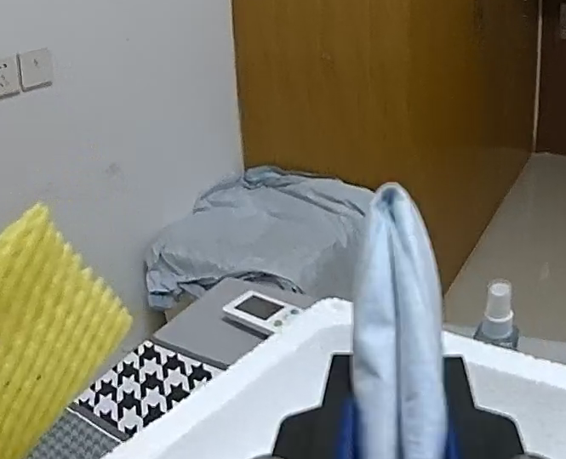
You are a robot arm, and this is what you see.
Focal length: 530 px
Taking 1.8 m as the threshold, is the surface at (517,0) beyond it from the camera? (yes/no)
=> yes
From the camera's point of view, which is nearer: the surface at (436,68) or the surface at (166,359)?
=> The surface at (166,359) is closer.
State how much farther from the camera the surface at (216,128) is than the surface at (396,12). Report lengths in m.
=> I'd say 0.34 m.
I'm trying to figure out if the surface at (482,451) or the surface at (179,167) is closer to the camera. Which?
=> The surface at (482,451) is closest.
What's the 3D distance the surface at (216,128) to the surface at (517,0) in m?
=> Roughly 1.97 m in a straight line.
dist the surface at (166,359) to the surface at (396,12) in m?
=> It's about 1.10 m.
